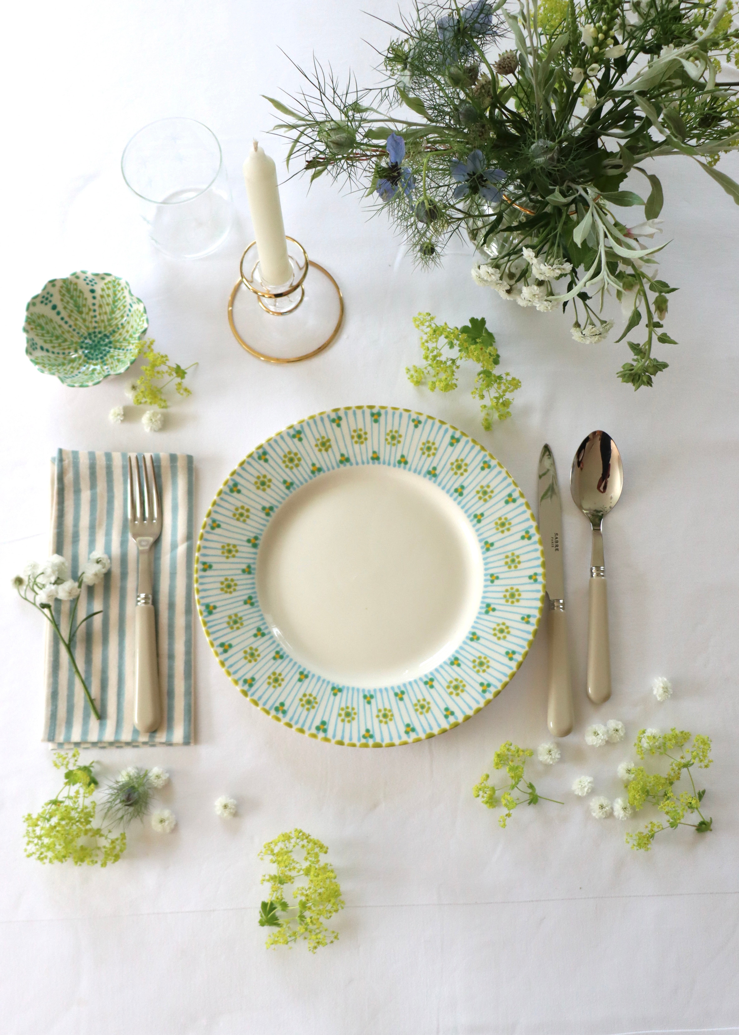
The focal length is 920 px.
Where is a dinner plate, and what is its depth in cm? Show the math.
Pixel: (370, 577)
Edges: (196, 567), (543, 586)
Size in pixels = √((543 − 196)² + (586 − 567)²) = 348 px
Real size ≈ 26.7 cm
Distance = focal length × real size / size in pixels = 920 × 26.7 / 348 = 70.6 cm
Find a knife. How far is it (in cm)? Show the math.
Pixel: (556, 597)
Edges: (546, 444), (562, 736)
Size in pixels = √((562 − 546)² + (736 − 444)²) = 292 px
Real size ≈ 22.2 cm
Distance = focal length × real size / size in pixels = 920 × 22.2 / 292 = 69.9 cm
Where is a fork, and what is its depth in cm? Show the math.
Pixel: (143, 599)
Edges: (143, 458), (147, 732)
Size in pixels = √((147 − 143)² + (732 − 458)²) = 274 px
Real size ≈ 21.1 cm
Distance = focal length × real size / size in pixels = 920 × 21.1 / 274 = 70.8 cm
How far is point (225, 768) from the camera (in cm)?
69.7
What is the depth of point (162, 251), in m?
0.76
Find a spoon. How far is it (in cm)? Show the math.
Pixel: (594, 506)
Edges: (596, 432), (598, 703)
Size in pixels = √((598 − 596)² + (703 − 432)²) = 271 px
Real size ≈ 21.2 cm
Distance = focal length × real size / size in pixels = 920 × 21.2 / 271 = 72.0 cm
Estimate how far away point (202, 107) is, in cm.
78.6
